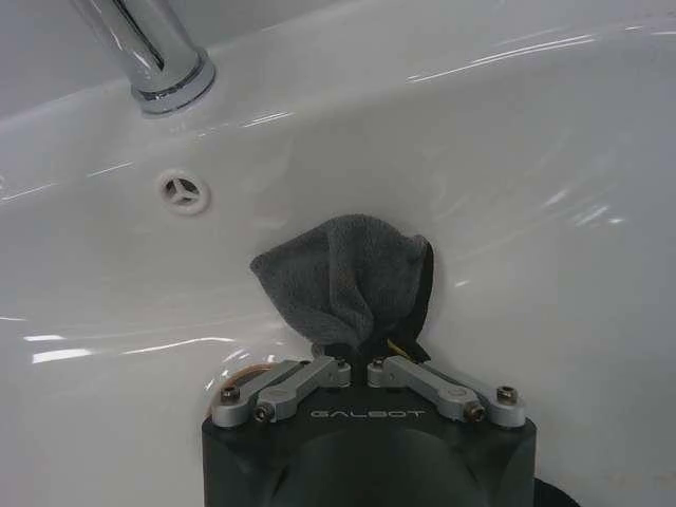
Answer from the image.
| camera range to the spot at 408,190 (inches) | 7.9 |
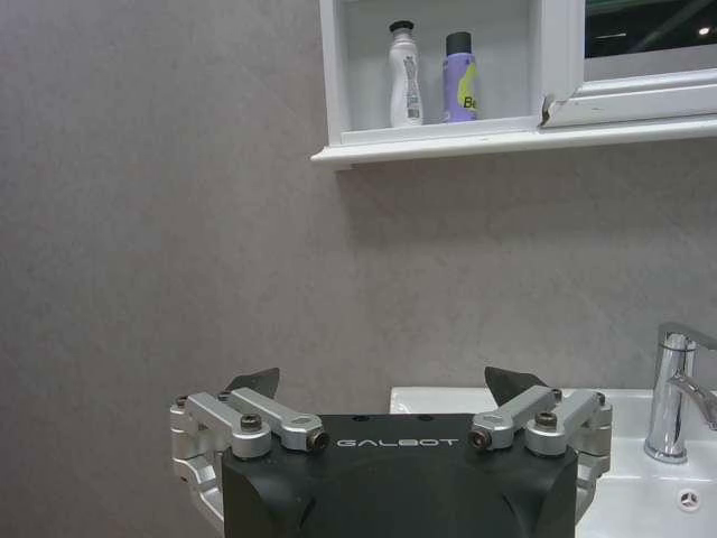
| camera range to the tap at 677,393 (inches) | 22.6 |
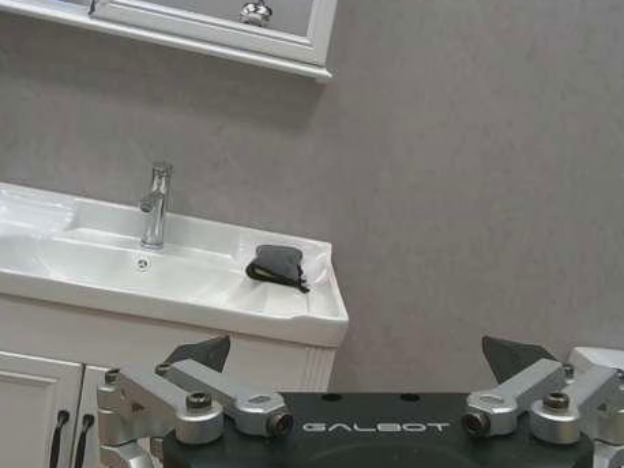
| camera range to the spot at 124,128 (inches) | 46.8 |
